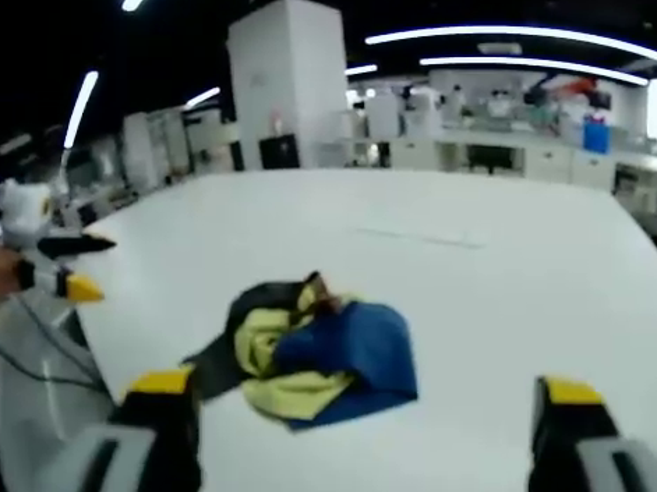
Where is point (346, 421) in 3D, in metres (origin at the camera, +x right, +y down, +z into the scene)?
(0.013, 0.169, 0.245)

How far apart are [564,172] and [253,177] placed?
221.7 centimetres

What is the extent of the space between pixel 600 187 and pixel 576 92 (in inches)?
190.31

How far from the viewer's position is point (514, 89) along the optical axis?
4776mm

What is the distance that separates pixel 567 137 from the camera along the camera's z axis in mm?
2004

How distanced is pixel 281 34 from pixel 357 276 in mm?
3028

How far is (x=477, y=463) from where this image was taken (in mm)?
173

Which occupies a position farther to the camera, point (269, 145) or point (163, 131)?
point (163, 131)

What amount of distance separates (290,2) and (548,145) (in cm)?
283.9

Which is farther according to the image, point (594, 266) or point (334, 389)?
point (594, 266)

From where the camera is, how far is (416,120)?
2.335 m

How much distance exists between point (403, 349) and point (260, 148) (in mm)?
2954

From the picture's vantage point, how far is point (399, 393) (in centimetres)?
26.2

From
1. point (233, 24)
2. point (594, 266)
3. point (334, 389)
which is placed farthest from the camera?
point (233, 24)

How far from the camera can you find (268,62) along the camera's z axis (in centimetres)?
265.1

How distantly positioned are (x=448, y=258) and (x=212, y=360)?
41.3 centimetres

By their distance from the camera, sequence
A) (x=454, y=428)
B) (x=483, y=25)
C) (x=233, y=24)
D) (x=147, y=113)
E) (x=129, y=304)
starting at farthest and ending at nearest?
(x=147, y=113)
(x=483, y=25)
(x=233, y=24)
(x=129, y=304)
(x=454, y=428)

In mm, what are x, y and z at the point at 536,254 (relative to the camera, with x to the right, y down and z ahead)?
(381, 18, 444)

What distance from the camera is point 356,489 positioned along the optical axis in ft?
0.584

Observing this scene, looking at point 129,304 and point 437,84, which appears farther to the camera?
point 437,84

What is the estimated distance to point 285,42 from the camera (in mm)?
2462

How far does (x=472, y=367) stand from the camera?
0.272 m

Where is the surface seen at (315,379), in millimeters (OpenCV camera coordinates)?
(-15, 137, 280)
